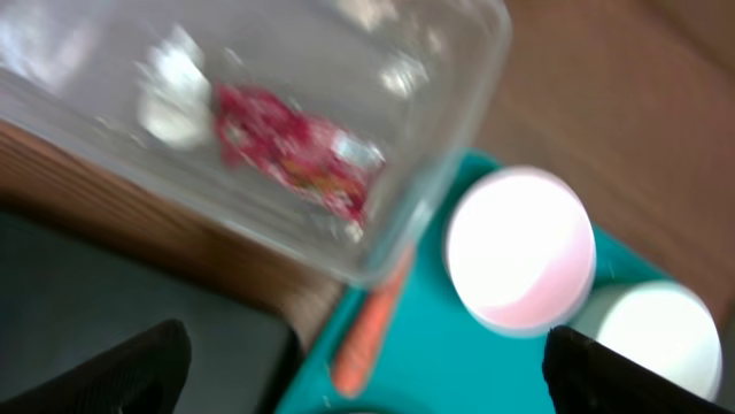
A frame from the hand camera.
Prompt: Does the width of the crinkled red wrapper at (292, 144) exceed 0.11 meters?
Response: no

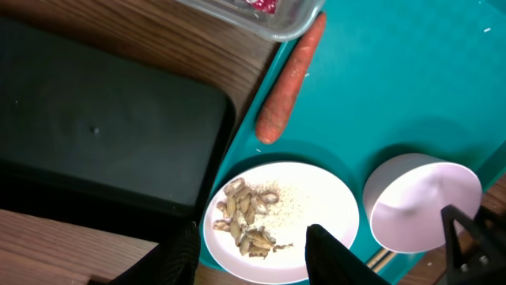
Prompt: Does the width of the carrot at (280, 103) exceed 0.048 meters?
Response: no

